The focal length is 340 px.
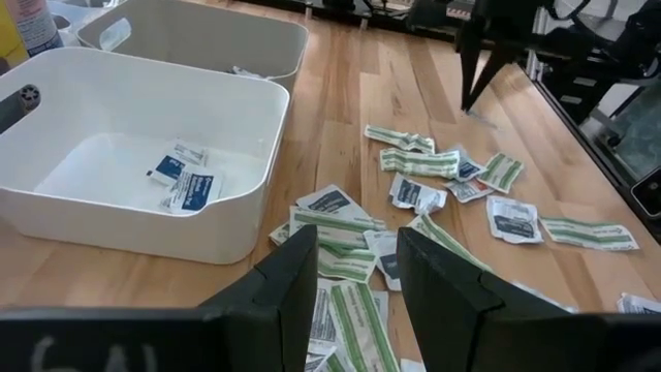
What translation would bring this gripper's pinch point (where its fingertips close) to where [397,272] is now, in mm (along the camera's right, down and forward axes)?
(40, 46, 151)

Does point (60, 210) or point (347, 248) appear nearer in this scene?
point (60, 210)

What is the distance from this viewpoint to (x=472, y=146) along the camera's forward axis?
410mm

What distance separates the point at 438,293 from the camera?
0.249 ft

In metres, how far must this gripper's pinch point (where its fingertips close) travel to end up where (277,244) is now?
0.16

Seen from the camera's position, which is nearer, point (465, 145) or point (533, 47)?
point (533, 47)

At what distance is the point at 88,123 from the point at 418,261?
0.33 m

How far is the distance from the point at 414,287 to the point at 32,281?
24.9cm

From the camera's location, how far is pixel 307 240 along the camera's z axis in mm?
93

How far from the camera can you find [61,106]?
0.890 ft

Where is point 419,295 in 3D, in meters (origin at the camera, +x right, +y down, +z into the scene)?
(0.023, 0.028, 0.087)

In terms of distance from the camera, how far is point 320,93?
0.44m

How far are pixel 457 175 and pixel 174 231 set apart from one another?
0.27 meters

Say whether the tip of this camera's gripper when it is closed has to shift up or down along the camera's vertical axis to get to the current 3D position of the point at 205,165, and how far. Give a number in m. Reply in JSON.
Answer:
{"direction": "up", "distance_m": 0.040}

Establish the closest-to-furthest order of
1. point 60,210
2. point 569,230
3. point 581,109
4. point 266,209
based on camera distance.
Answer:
point 60,210, point 266,209, point 569,230, point 581,109

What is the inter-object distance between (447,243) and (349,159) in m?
0.13

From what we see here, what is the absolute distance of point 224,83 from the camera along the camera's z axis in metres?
0.28

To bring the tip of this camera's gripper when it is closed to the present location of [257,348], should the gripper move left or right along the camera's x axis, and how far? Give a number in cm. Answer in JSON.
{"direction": "left", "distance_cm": 2.0}

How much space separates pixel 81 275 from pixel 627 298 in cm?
42.5

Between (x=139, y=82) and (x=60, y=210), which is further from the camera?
(x=139, y=82)

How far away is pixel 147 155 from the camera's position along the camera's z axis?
0.982 feet

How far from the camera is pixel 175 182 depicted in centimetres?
27.8

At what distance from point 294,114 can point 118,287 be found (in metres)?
0.26

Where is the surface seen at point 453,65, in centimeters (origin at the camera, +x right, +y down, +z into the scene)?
(21.2, -21.5, 58.2)

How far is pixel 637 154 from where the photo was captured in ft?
6.65

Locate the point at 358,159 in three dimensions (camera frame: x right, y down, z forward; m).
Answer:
(0.028, -0.031, 0.356)

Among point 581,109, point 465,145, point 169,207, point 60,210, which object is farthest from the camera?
point 581,109
